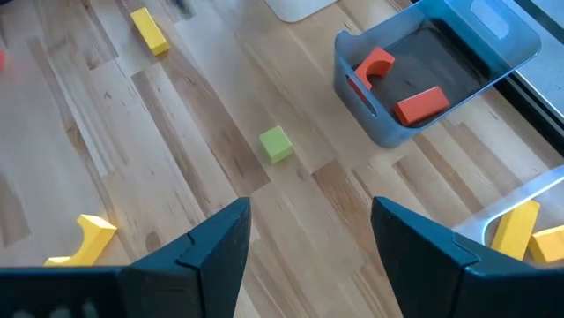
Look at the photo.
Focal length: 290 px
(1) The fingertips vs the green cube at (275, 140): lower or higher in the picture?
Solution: The fingertips are lower in the picture.
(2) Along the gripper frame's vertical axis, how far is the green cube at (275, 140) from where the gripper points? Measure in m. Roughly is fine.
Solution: The gripper's vertical error to the green cube at (275, 140), expressed in its own frame, is 0.04 m down.
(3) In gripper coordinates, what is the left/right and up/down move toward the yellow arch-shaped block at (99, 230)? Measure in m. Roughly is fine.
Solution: It's 0.21 m to the left and 0.12 m down.
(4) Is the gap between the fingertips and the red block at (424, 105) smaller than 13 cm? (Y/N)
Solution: N
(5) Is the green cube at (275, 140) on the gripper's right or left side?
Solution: The green cube at (275, 140)? left.
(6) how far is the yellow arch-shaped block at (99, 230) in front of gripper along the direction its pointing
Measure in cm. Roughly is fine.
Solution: That'd be 16 cm.
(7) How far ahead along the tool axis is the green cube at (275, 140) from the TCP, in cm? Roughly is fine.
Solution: 22 cm more.
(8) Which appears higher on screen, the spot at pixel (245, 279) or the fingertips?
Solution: The fingertips are higher in the photo.
